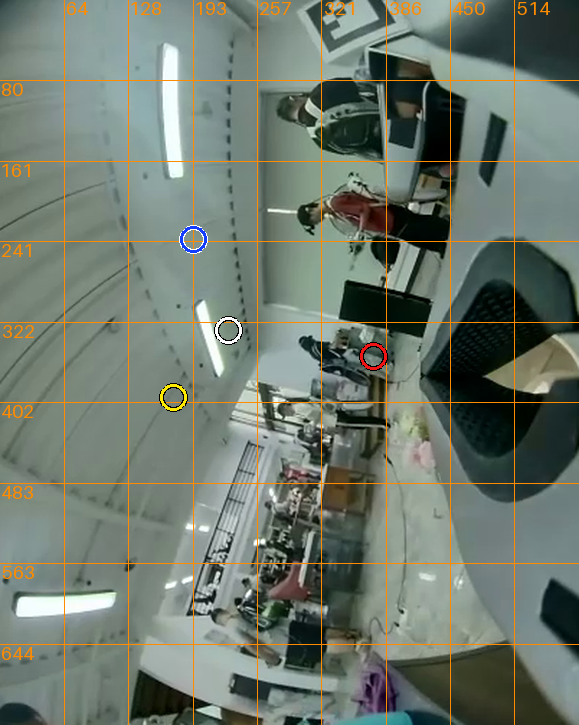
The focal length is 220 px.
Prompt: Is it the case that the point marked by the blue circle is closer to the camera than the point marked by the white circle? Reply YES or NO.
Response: YES

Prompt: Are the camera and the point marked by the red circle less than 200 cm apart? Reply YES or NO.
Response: NO

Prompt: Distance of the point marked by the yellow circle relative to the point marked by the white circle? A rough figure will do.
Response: The real-world distance between the point marked by the white circle and the point marked by the yellow circle is approximately 154 cm.

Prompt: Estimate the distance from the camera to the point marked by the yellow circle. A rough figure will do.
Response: The camera's distance to the point marked by the yellow circle comes out to 263 cm.

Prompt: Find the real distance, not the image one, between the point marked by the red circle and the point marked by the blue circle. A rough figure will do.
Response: The vector from the point marked by the red circle to the point marked by the blue circle has a length of 295 cm.

